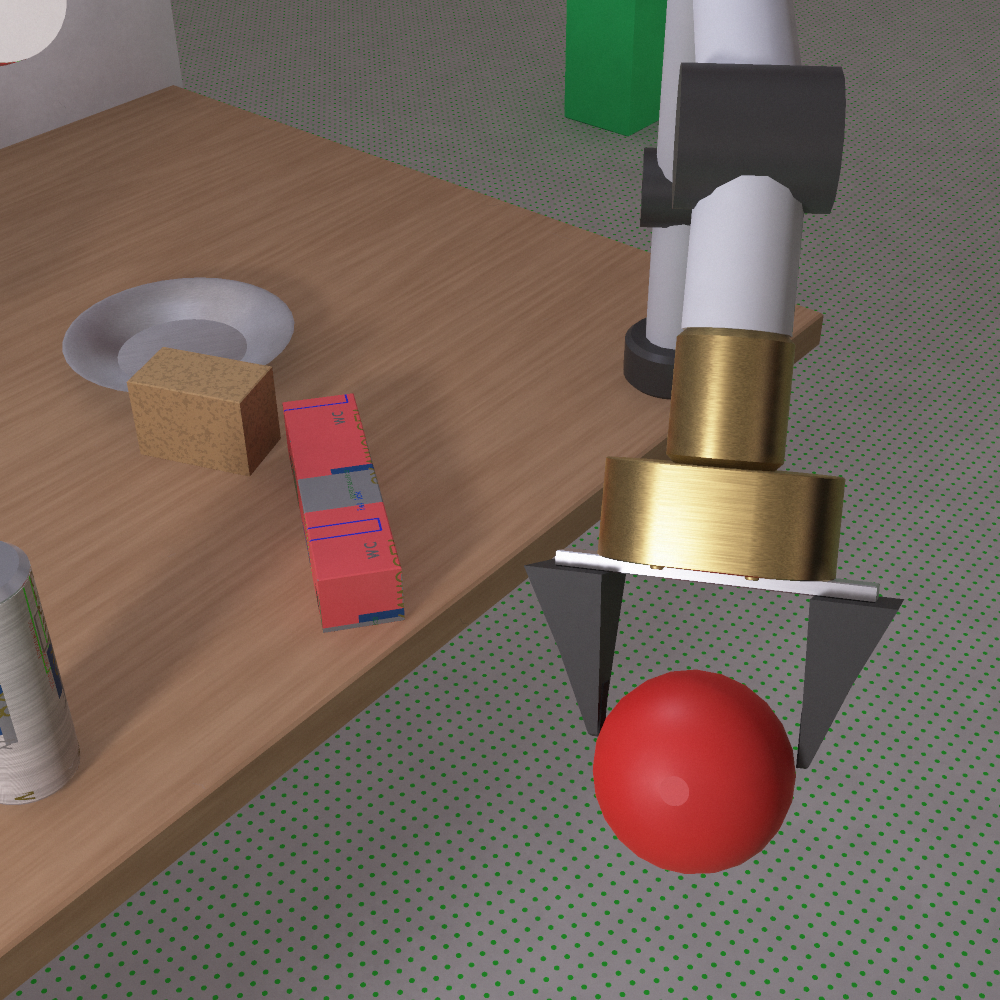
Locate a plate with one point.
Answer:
(176,323)

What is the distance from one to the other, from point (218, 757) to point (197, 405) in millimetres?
264

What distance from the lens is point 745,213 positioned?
0.495 meters

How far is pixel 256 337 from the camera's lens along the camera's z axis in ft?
3.458

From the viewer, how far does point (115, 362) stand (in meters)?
1.032

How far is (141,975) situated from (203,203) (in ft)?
2.440

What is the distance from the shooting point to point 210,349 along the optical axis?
3.437 ft

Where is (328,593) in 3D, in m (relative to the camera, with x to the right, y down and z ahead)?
(-0.096, 0.052, 0.788)

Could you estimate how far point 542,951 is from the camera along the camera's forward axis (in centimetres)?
140.0

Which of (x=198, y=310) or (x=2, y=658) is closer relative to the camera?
(x=2, y=658)

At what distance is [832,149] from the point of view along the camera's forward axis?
487mm

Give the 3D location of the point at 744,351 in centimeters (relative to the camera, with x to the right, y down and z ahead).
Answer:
(8.6, -5.2, 49.6)

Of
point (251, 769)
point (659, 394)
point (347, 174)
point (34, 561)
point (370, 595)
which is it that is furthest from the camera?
point (347, 174)

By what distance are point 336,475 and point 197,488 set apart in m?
0.113

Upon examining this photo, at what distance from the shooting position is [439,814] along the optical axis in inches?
60.63

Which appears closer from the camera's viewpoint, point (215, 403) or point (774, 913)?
point (215, 403)

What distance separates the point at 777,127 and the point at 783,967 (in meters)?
1.087

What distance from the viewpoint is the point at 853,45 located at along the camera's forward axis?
3450 millimetres
